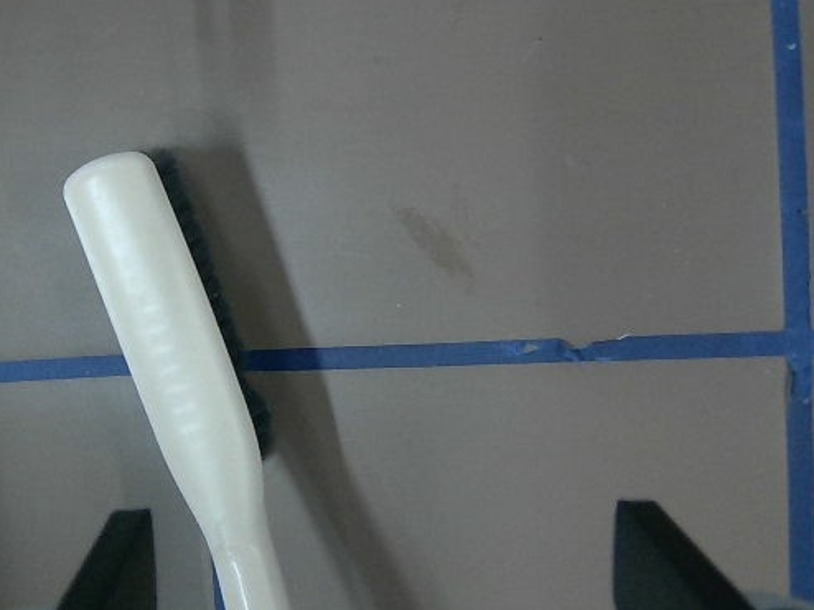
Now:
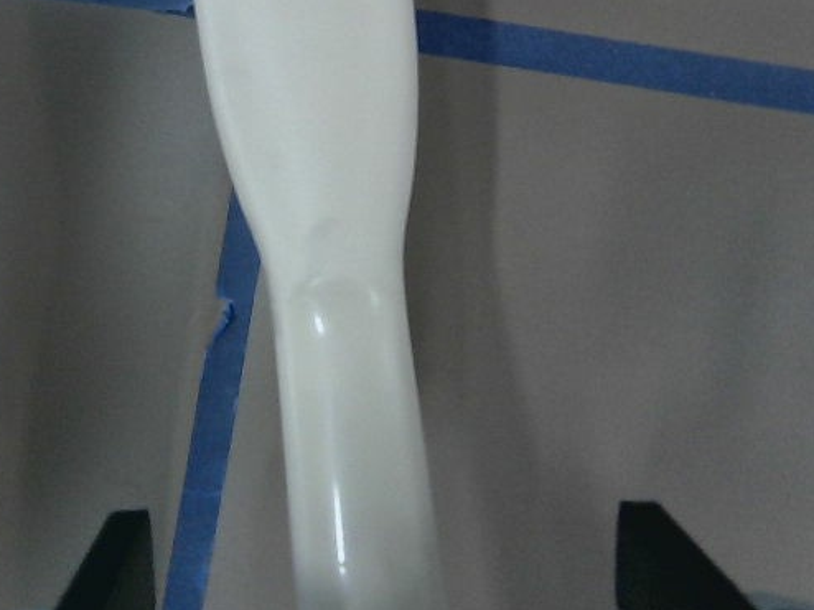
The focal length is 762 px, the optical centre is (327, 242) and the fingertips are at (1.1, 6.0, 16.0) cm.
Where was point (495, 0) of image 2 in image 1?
[313, 336]
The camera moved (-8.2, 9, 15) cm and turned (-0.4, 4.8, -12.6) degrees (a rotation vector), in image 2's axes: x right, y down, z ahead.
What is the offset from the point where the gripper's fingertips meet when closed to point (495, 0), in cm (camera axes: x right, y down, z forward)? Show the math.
In image 1: (313, 336)
Lens distortion: small
Without the rotation = (313, 336) rotated by (0.4, -4.8, 12.6) degrees = (230, 319)
Shift in y = 319 - 0 = 319 px
Pixels from centre = 319 - 242 = 77 px
Depth = (focal length * move down - pixels from centre * move ahead) / shift = (762 * 9 - 77 * 15) / 319 = (6858 - 1155) / 319 = 5703 / 319 = 17.9 cm
Right of the camera = (x - centre x) * depth / focal length = (495 - 327) * 17.9 / 762 = 3.9 cm
Down from the camera = (y - centre y) * depth / focal length = (0 - 242) * 17.9 / 762 = -5.7 cm
From the fingertips = (right, down, depth) - fingertips = (3.9, -5.7, 17.9) - (1.1, 6.0, 16.0) = (2.8, -11.7, 1.9) cm
Between the fingers? no
